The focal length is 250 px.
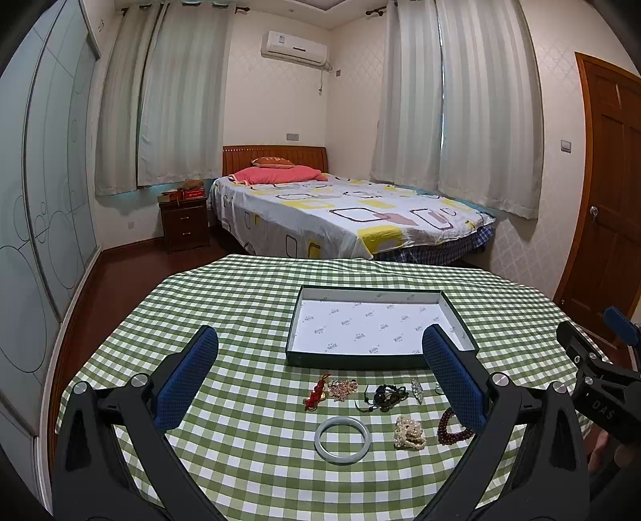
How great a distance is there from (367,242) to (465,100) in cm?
166.1

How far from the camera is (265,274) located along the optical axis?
65.1cm

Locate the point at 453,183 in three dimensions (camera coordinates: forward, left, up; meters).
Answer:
(1.750, -1.086, 0.611)

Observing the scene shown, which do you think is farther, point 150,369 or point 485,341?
point 485,341

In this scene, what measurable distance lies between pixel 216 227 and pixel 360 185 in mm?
1522

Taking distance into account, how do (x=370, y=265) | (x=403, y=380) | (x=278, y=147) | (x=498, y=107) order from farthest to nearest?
(x=278, y=147)
(x=498, y=107)
(x=370, y=265)
(x=403, y=380)

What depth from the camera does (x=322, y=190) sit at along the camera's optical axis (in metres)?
1.780

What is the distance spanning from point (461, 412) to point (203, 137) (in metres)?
2.653

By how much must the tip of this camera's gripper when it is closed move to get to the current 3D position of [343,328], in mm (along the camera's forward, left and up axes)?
(327, -44, -100)

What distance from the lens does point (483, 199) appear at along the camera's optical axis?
153.3cm

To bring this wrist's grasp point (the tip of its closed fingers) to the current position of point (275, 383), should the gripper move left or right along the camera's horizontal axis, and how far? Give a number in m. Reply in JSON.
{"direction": "left", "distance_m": 0.068}

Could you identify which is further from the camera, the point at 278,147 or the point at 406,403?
the point at 278,147

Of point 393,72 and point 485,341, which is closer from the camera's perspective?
point 485,341

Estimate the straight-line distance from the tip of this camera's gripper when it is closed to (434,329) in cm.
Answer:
6.0

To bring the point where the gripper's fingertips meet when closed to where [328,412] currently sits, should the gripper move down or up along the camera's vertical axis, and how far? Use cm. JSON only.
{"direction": "down", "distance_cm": 17.3}

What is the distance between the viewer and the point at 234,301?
0.528 m

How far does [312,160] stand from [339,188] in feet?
4.328

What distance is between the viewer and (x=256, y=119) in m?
2.408

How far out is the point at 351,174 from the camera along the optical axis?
2801 millimetres

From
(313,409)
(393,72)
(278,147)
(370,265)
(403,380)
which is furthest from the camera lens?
(278,147)

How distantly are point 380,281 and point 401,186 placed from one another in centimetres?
179.3

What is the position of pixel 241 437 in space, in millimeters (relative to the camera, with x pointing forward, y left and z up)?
(237, 99, -224)

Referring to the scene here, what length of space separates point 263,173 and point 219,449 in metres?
2.276

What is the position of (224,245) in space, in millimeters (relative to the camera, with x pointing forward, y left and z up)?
(2205, 911, 126)

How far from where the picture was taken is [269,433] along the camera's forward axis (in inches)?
9.79

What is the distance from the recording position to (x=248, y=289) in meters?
0.577

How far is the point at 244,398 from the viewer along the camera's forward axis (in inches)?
11.68
